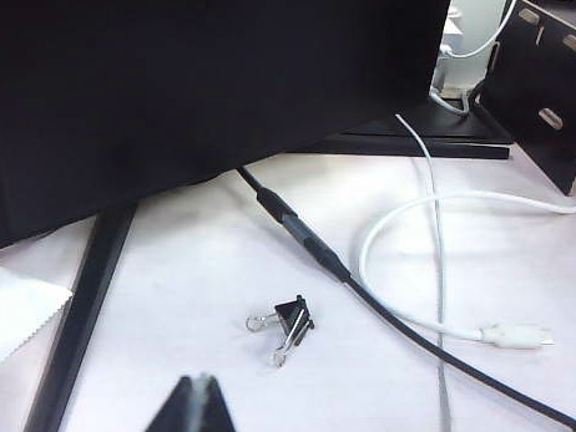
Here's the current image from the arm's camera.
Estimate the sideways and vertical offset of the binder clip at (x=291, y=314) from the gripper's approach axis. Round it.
1 in to the right, then 5 in down.
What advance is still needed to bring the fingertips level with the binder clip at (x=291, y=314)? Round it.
6 in.
